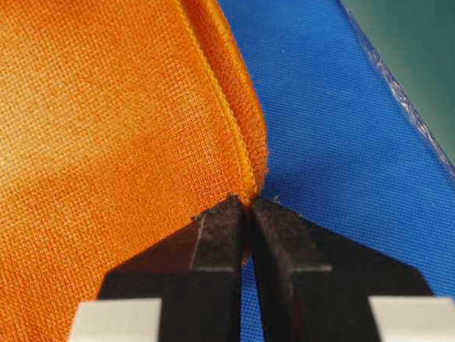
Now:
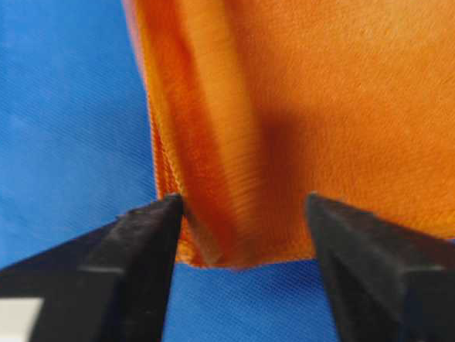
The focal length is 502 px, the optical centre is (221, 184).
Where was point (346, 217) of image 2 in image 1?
on the gripper
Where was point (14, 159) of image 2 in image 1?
out of view
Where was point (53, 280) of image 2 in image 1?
on the gripper
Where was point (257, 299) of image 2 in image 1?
out of view
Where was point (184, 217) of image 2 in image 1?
on the gripper
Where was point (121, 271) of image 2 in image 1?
on the gripper
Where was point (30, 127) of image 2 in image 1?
out of view
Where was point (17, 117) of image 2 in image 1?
out of view
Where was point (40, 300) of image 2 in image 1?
on the gripper
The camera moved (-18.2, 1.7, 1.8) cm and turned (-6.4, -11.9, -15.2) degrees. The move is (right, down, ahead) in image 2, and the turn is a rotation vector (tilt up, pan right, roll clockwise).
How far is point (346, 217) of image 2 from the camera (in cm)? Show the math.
Same point in image 1: it moves with the camera, so can't triangulate
Depth ≈ 12.2 cm
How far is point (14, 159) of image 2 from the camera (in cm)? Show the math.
Same point in image 1: out of view, so can't triangulate
Depth ≈ 22.4 cm
